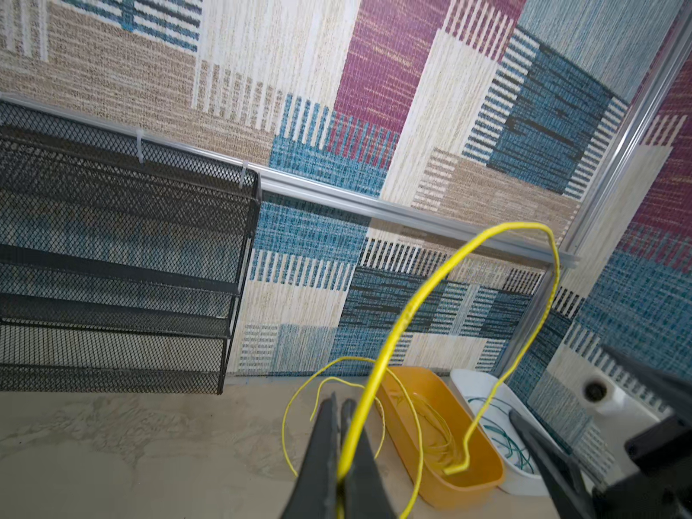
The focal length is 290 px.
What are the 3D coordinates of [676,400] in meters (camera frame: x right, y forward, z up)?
(0.198, 0.180, -0.079)

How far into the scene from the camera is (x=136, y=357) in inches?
19.86

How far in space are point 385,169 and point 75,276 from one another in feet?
1.764

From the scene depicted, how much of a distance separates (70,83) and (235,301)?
0.370 m

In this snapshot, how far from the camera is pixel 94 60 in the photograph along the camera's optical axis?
0.355m

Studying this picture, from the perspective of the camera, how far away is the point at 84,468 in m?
0.377

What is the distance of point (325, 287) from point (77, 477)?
0.432 metres

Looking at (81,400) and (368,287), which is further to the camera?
(368,287)

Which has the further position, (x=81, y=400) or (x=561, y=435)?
(x=561, y=435)

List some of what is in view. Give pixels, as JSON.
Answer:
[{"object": "yellow cable", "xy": [409, 309]}]

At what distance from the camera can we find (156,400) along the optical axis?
48.8 cm

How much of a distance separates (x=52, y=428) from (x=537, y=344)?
3.414 feet

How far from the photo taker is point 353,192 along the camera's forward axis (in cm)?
50.5

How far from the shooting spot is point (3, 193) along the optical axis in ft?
1.227

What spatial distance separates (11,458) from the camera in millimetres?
362

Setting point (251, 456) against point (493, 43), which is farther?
point (493, 43)

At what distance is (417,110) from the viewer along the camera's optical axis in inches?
20.06

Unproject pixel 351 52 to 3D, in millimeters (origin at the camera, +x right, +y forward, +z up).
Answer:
(9, 438, 299)
